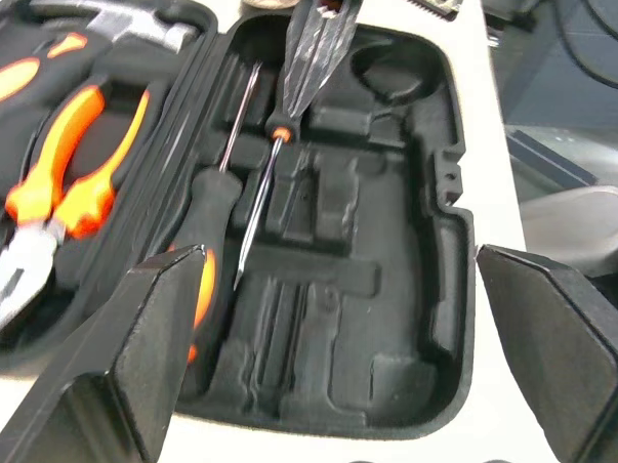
For the spot at x=70, y=145 and the spot at x=555, y=361, whose distance to the camera is larger?
(A) the spot at x=555, y=361
(B) the spot at x=70, y=145
Answer: (B)
For the spot at x=83, y=112 and the open case at x=438, y=297, whose distance to the camera is larger?
(A) the open case at x=438, y=297
(B) the spot at x=83, y=112
Answer: (B)
For the spot at x=601, y=212 and the spot at x=305, y=187, whose distance to the camera is larger?
(A) the spot at x=601, y=212
(B) the spot at x=305, y=187
Answer: (A)
For the spot at x=271, y=307 and the spot at x=335, y=259, whose distance to the camera is larger?
(A) the spot at x=335, y=259
(B) the spot at x=271, y=307
Answer: (A)
Report the depth value at the screwdriver at x=262, y=185.
(A) 8 in
(B) 13 in
(C) 24 in
Answer: (A)
Give me the direct distance from the open case at x=438, y=297 to the screwdriver at x=262, y=185.
(A) 2 in
(B) 4 in
Answer: (B)
